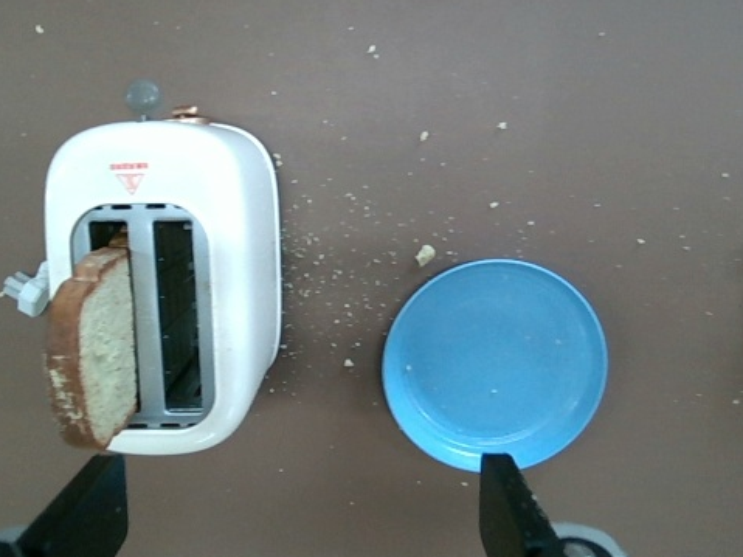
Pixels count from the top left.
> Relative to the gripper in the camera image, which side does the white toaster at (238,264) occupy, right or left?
Left
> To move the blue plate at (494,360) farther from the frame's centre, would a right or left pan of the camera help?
Left
